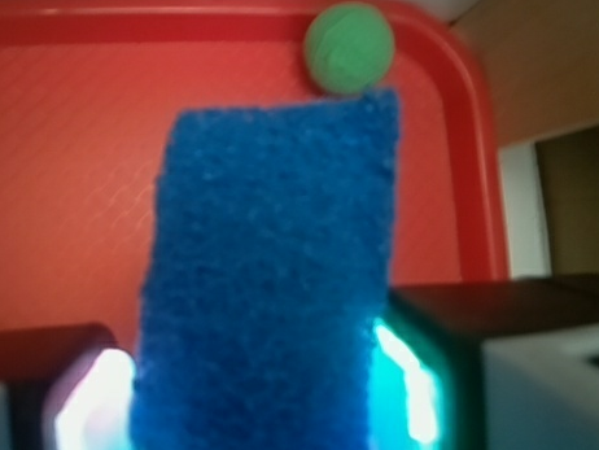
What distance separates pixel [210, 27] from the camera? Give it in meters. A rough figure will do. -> Around 0.20 m
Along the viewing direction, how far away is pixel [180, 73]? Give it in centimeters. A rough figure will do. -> Around 20 cm
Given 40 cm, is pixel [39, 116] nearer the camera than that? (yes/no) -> Yes
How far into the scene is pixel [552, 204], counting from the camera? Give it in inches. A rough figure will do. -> Around 10 in
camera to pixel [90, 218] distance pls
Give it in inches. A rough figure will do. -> Around 7 in
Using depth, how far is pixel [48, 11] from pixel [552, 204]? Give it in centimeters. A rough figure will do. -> Around 28 cm
